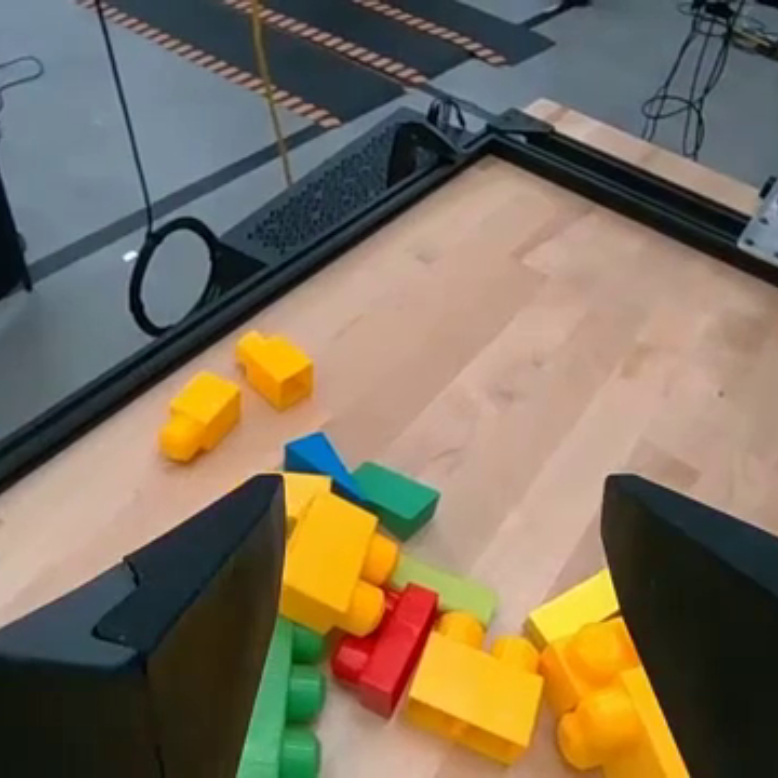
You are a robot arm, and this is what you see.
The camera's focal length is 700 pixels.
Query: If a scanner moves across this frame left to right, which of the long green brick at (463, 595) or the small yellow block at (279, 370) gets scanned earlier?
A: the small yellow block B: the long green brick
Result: A
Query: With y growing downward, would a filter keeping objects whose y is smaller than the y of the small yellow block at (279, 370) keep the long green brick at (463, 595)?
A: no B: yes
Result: A
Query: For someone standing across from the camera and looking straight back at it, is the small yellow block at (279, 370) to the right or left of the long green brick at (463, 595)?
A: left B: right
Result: B
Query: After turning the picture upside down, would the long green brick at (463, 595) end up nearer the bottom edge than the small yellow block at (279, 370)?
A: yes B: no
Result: B
